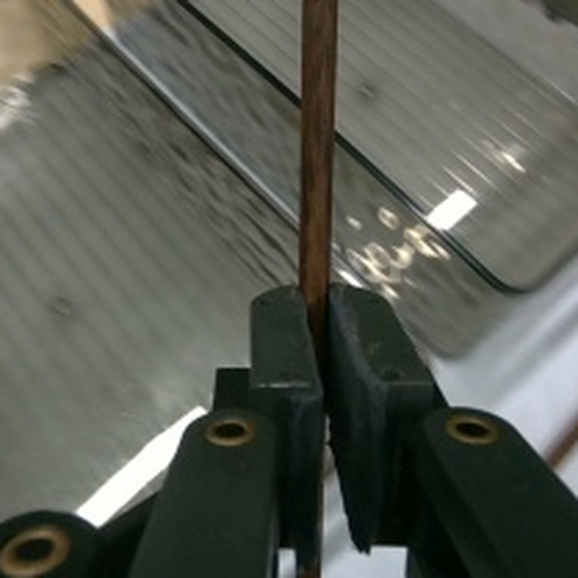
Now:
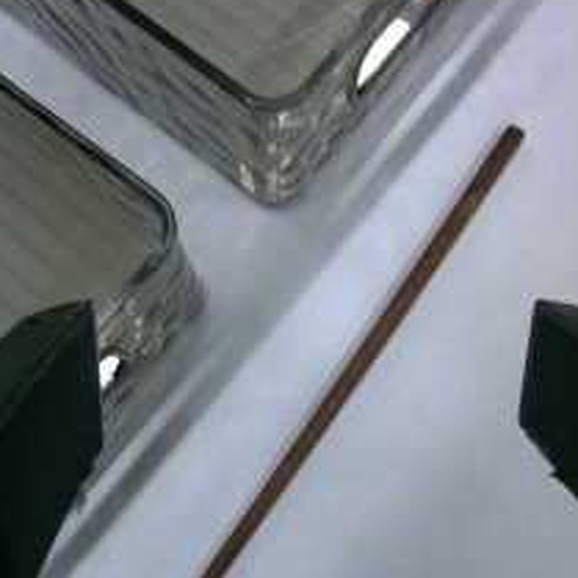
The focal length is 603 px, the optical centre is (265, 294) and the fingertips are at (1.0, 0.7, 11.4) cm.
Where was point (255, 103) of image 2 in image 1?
[498, 285]
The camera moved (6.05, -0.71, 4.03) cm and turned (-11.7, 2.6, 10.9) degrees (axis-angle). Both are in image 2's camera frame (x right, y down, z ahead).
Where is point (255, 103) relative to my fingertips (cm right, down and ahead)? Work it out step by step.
Match in image 1: (498, 285)
Lens distortion: small
Without the rotation = (498, 285) rotated by (11.7, -2.6, -10.9) degrees = (456, 119)
Disparity in x = 456 - 255 = 201 px
Pixels from centre = 456 - 265 = 191 px
Depth = (focal length × move right - pixels from centre × move ahead) / disparity = (603 × 6.05 - 191 × 4.03) / 201 = (3648.15 - 769.73) / 201 = 2878.42 / 201 = 14.3 cm
Right of the camera = (x - centre x) × depth / focal length = (255 - 265) × 14.3 / 603 = -0.2 cm
Down from the camera = (y - centre y) × depth / focal length = (103 - 294) × 14.3 / 603 = -4.5 cm
Offset = (right, down, depth) - fingertips = (-0.2, -4.5, 14.3) - (1.0, 0.7, 11.4) = (-1.2, -5.2, 2.9) cm
If I closed now, would that point be between the fingertips? no
